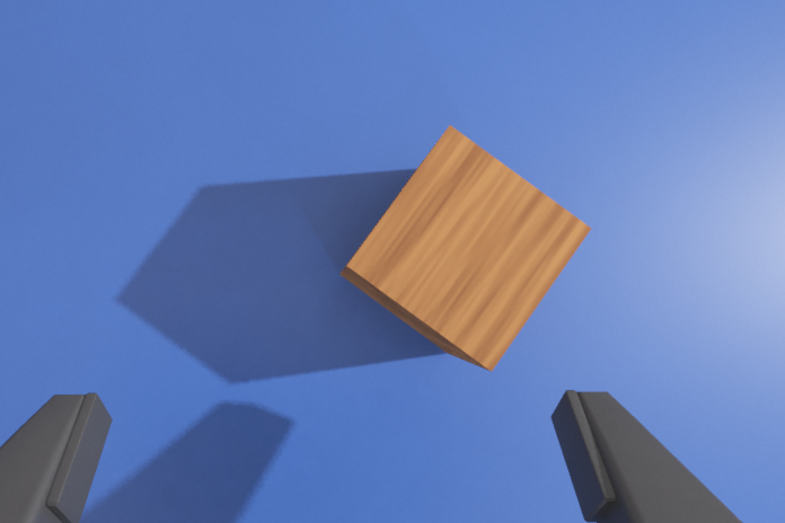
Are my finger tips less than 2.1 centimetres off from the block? nope
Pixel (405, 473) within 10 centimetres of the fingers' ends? yep
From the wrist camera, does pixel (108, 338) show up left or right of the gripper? left
